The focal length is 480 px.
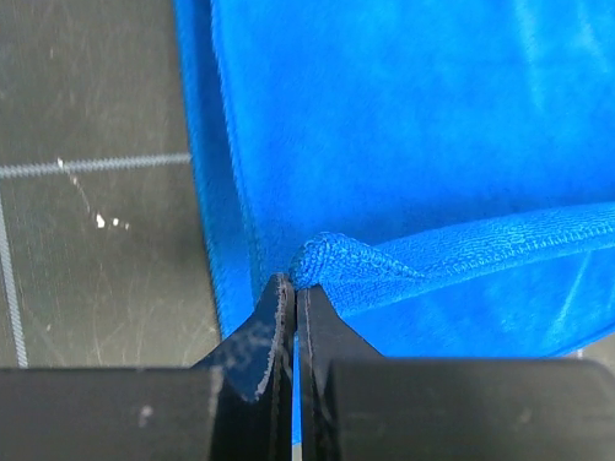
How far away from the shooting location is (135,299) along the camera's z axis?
0.657ft

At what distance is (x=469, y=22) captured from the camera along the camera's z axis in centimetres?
25.8

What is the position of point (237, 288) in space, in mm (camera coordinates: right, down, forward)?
(-31, 26, 216)

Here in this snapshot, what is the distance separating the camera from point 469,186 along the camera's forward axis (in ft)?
0.844

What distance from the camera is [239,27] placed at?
0.208 meters

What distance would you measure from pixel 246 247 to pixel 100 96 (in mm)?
86

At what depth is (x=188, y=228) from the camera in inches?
8.17

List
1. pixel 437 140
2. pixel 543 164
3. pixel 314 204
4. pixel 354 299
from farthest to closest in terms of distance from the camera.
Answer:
pixel 543 164 → pixel 437 140 → pixel 314 204 → pixel 354 299

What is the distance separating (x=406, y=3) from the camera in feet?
0.788

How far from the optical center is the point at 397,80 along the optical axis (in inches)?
9.47

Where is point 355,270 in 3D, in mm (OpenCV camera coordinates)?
(15, 13, 156)

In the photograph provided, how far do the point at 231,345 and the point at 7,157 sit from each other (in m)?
0.139

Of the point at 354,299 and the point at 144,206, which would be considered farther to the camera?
the point at 144,206

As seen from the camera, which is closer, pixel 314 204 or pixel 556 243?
pixel 556 243

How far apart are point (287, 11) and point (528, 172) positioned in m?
0.160

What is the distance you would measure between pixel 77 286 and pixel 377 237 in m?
0.133

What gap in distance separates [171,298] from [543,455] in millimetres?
191

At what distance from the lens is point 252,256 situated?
0.705 ft

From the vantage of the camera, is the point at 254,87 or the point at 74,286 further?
the point at 254,87

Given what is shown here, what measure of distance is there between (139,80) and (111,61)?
1.2 cm

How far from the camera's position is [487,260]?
17.8 centimetres

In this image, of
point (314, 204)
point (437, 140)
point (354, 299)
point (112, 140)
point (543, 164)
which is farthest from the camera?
point (543, 164)

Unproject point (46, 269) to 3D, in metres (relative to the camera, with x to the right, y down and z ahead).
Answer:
(-0.102, 0.015, 0.186)
